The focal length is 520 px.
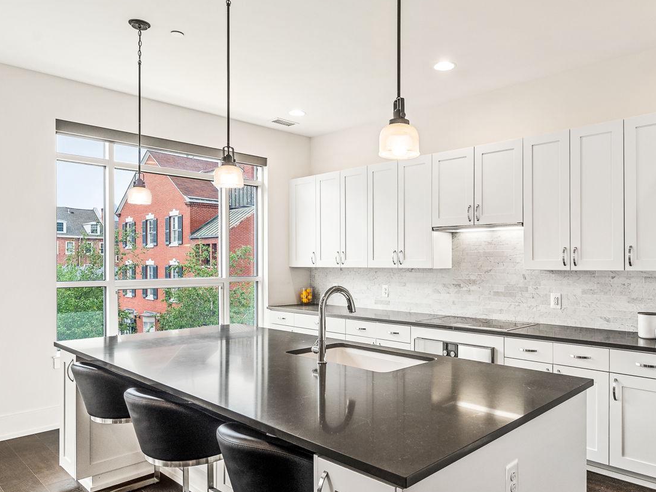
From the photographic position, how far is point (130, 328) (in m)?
5.02

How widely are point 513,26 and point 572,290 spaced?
1.96 m

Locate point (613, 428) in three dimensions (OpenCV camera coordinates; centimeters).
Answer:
(175, 112, 291)

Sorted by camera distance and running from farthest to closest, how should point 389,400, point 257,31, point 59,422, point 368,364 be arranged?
1. point 59,422
2. point 257,31
3. point 368,364
4. point 389,400

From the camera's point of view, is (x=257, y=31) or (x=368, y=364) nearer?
(x=368, y=364)

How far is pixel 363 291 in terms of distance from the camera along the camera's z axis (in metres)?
5.63

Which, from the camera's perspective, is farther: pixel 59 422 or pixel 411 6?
pixel 59 422

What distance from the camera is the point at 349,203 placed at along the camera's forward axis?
5320 mm

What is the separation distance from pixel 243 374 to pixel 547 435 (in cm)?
125

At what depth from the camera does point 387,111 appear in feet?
16.6

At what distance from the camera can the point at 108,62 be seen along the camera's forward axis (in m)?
4.16

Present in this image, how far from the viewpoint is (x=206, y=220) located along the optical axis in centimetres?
563

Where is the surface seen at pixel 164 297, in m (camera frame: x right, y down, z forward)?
(-1.53, 0.51, 5.27)

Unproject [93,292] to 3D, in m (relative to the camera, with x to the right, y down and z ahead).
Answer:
(-1.99, 0.42, 4.84)

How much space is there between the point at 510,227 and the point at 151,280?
3357 mm

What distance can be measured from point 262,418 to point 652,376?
2363 millimetres

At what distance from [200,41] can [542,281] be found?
3.06 metres

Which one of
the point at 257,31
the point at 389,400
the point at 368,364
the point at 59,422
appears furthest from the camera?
the point at 59,422

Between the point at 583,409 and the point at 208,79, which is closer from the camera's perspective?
the point at 583,409

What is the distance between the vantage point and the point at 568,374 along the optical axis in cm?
310

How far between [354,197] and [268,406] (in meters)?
3.67

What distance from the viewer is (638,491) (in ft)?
9.05

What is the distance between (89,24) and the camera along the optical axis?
11.5 feet
